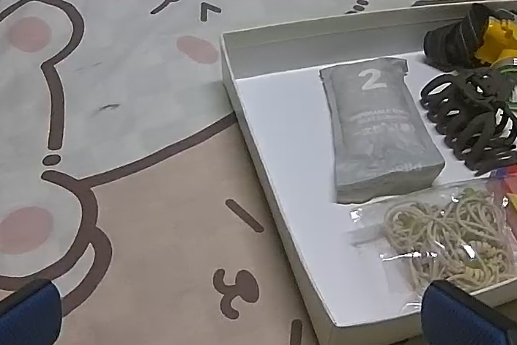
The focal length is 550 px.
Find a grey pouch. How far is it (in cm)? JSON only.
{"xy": [387, 153], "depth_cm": 38.8}
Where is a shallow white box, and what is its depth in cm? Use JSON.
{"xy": [272, 67], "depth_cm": 48.3}
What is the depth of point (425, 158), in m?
0.381
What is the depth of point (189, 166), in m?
0.414
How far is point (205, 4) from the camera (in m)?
0.546
